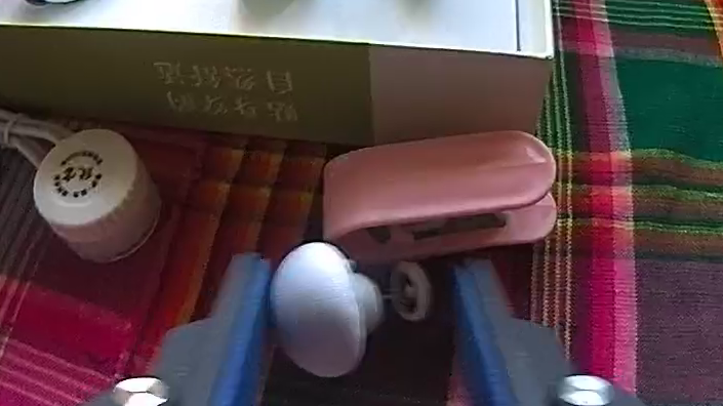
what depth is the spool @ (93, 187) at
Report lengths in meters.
0.132 m
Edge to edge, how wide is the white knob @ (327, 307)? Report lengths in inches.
0.8 in
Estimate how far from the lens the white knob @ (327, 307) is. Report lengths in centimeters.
10.6 cm
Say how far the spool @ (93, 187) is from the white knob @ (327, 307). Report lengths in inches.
2.4 in
